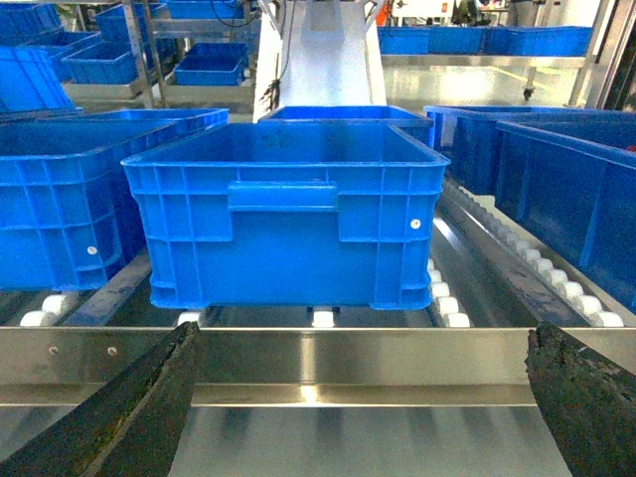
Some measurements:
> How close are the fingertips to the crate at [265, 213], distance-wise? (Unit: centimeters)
The gap from the gripper tips to the crate at [265, 213] is around 30.5 cm.
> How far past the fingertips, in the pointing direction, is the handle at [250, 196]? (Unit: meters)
Moving straight along its axis, the tool tip reaches the level of the handle at [250, 196] after 0.269 m.
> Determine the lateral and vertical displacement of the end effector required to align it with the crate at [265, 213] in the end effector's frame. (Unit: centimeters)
The sideways and vertical offset from the gripper's axis to the crate at [265, 213] is 7.2 cm to the left and 9.9 cm down.
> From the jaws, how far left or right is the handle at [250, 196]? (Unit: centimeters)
The horizontal offset in the image from the tool tip to the handle at [250, 196] is 8.3 cm to the left.
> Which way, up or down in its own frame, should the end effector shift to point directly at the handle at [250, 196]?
In the gripper's frame, the vertical direction toward the handle at [250, 196] is down.
